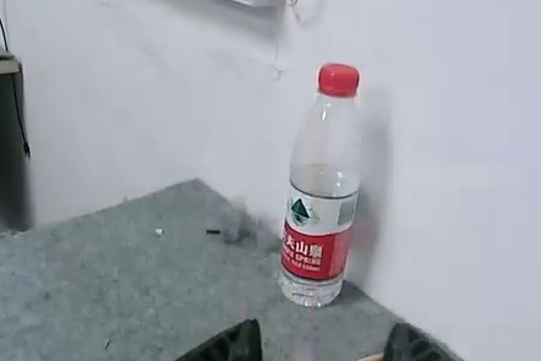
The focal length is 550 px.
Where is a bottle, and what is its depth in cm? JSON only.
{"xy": [323, 164], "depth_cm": 45.8}
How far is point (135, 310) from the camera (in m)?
0.500
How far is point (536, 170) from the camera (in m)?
0.394
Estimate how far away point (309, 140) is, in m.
0.457
